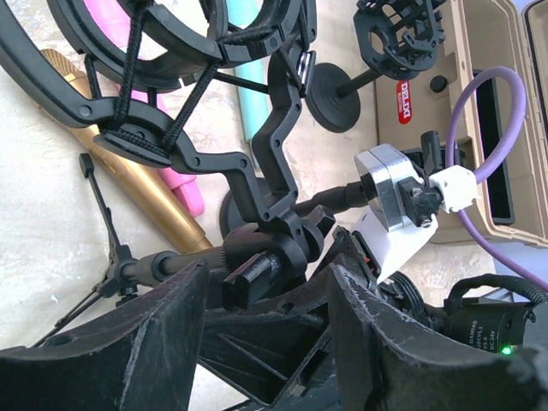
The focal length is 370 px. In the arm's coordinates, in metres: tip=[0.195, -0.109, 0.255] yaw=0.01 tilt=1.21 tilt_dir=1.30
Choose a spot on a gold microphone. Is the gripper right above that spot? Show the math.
Gold microphone: at (137, 179)
Where the gripper would land: (120, 293)
Gap right in the image: about -0.004 m
Gap up in the image: about 0.101 m
Image right, in the arm's axes = (cos(yaw), sin(yaw)) = (cos(0.01), sin(0.01)) = (1.000, 0.010)
Image up, in the arm's axes = (-sin(yaw), cos(yaw)) = (-0.010, 1.000)
Move = gap right * image right + gap up * image up = -0.004 * (1.000, 0.010) + 0.101 * (-0.010, 1.000) = (-0.005, 0.101) m
Goal = tip + move = (0.195, -0.109) + (-0.005, 0.101) = (0.190, -0.008) m
Length of the move = sqrt((-0.005)^2 + 0.101^2) = 0.101 m
Lined up (within 0.02 m)? 0.101 >= 0.02, so no
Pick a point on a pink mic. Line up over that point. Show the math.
Pink mic: at (117, 26)
Where the gripper would land: (120, 293)
Gap right in the image: about -0.042 m
Gap up in the image: about 0.247 m
Image right, in the arm's axes = (cos(yaw), sin(yaw)) = (cos(0.01), sin(0.01)) = (1.000, 0.010)
Image up, in the arm's axes = (-sin(yaw), cos(yaw)) = (-0.010, 1.000)
Move = gap right * image right + gap up * image up = -0.042 * (1.000, 0.010) + 0.247 * (-0.010, 1.000) = (-0.044, 0.247) m
Goal = tip + move = (0.195, -0.109) + (-0.044, 0.247) = (0.151, 0.138) m
Length of the move = sqrt((-0.044)^2 + 0.247^2) = 0.251 m
Lined up before moving (within 0.02 m)? 0.251 >= 0.02, so no
